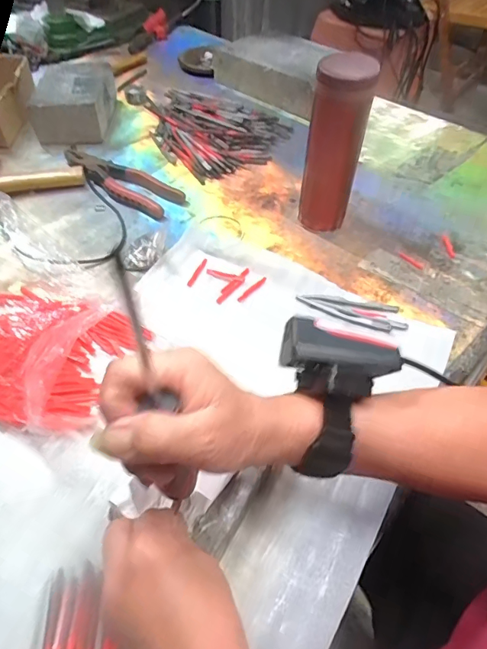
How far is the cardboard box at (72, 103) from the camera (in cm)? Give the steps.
Edges: (28, 103), (115, 103)
Real span across the line of sight ≈ 13.8 cm
Apparent span = 115 - 28 = 87 px
Focal length ≈ 460 px
Distance from the camera = focal length · real span / apparent span = 460 · 13.8 / 87 = 73.0 cm
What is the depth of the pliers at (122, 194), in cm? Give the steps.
Edges: (65, 150), (183, 205)
Real span across the line of sight ≈ 18.0 cm
Apparent span = √((183 - 65)² + (205 - 150)²) = 130 px
Distance from the camera = focal length · real span / apparent span = 460 · 18.0 / 130 = 63.7 cm
